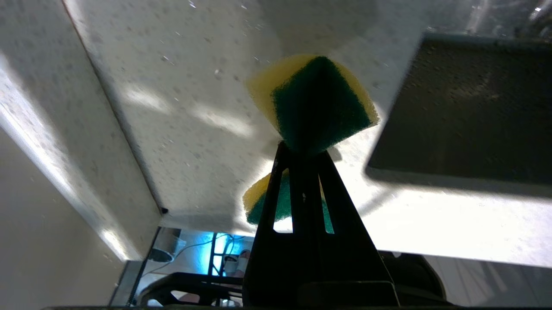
What's the depth of the spot at pixel [535, 186] in this frame?
Options: 0.36 m | 0.20 m | 0.11 m | 0.06 m
0.20 m
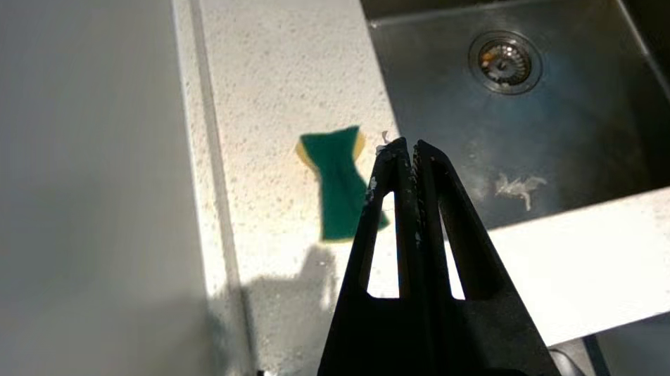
What's the depth of the spot at pixel [572, 218] in this frame?
Options: 0.81 m | 0.38 m
0.38 m
